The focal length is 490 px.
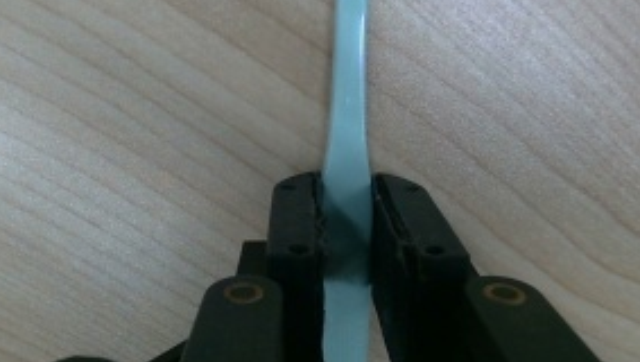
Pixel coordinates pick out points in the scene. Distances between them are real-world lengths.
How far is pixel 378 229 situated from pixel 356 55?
35mm

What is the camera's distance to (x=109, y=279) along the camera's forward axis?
0.113 m

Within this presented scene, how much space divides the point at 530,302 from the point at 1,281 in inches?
4.48

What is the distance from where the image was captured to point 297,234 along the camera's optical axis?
0.074m

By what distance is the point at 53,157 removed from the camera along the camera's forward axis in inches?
4.08

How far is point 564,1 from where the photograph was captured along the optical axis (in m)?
0.095

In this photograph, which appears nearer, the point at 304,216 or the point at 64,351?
the point at 304,216

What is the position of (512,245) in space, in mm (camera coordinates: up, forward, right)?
(-14, 111, 43)

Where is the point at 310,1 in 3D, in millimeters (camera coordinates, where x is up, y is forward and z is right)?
(34, 94, -2)

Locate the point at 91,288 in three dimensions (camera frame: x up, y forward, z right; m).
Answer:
(-0.025, 0.114, -0.054)

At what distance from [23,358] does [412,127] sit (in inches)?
4.34

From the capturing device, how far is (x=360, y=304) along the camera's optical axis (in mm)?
95

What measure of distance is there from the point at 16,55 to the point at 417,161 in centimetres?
8.5

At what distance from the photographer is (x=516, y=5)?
0.311 feet

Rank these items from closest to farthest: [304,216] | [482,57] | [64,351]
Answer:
[304,216]
[482,57]
[64,351]

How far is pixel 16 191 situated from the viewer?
0.106 m

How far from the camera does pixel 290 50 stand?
97mm

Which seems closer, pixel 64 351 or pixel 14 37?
pixel 14 37

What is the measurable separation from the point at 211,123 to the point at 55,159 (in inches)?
1.39

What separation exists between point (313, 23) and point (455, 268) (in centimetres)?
5.4

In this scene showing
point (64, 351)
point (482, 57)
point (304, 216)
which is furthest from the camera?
point (64, 351)

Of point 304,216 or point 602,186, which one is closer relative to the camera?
point 304,216

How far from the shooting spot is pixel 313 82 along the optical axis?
9.9cm
